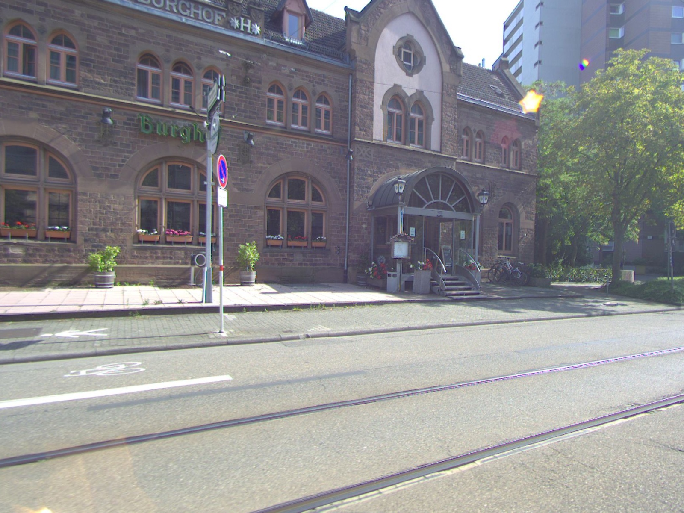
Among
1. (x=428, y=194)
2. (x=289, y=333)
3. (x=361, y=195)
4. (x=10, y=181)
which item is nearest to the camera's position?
(x=289, y=333)

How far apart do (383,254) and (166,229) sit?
793 centimetres

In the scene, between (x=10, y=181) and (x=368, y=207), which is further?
(x=368, y=207)

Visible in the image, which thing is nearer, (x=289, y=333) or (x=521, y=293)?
(x=289, y=333)

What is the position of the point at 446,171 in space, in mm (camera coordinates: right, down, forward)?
(3795, -2972, 15179)

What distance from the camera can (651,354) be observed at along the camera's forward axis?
679cm

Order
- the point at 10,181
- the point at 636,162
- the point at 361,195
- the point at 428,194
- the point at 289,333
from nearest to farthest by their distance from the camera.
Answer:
the point at 289,333 < the point at 10,181 < the point at 428,194 < the point at 361,195 < the point at 636,162

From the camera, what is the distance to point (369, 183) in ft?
53.1

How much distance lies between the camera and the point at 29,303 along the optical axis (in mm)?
9165

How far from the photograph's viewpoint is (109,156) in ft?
41.1

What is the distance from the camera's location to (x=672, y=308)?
1453 cm

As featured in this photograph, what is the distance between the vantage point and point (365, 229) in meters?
16.1

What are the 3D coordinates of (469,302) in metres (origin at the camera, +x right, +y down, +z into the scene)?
(3.98, 1.39, 12.97)

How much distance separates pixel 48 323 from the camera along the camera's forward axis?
318 inches

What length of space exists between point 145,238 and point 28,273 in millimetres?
2994

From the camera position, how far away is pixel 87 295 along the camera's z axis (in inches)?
417

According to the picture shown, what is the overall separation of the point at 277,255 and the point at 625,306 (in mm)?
12243

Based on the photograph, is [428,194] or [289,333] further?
[428,194]

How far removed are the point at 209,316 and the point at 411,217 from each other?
10.2m

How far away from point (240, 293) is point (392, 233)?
292 inches

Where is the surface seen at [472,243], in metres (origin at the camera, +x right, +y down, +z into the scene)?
(5.00, -0.48, 15.92)

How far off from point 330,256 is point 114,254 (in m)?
7.05

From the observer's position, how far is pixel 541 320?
11034 millimetres
